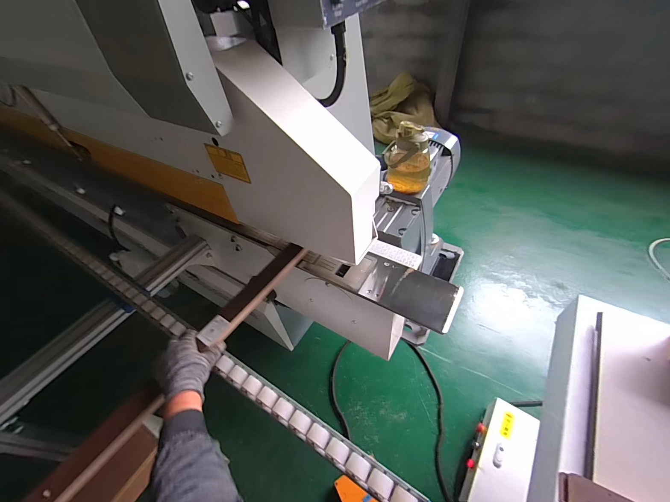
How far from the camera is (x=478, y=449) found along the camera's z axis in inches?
47.34

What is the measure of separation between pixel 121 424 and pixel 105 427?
0.025 meters

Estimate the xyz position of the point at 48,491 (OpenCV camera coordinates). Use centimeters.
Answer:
(-45.0, 37.8, 44.5)

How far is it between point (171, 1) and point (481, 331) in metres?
1.880

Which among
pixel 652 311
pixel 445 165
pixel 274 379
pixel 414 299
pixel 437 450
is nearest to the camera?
pixel 414 299

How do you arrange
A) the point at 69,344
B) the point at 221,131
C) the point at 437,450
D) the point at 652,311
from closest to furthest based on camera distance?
the point at 221,131, the point at 69,344, the point at 437,450, the point at 652,311

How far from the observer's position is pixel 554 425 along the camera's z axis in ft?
2.426

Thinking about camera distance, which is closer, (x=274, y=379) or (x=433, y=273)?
(x=433, y=273)

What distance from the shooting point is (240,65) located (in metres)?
0.513

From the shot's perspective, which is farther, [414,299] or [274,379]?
[274,379]

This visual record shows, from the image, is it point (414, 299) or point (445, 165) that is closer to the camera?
point (414, 299)

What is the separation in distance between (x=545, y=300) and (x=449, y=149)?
137.2 centimetres

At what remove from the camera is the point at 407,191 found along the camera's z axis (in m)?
0.858

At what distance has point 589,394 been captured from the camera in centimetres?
68.7

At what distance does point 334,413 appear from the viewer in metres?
1.365

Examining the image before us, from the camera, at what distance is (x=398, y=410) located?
139.6cm

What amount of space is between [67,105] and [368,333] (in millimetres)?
1424

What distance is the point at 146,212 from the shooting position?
143.1 cm

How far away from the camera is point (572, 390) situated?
702 mm

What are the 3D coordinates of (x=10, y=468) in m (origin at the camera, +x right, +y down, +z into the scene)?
(-1.281, 0.861, 1.122)

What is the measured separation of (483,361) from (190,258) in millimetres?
1534

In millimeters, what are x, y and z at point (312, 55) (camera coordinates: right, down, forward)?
(-48, -414, 601)

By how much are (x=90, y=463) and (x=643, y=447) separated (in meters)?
1.097
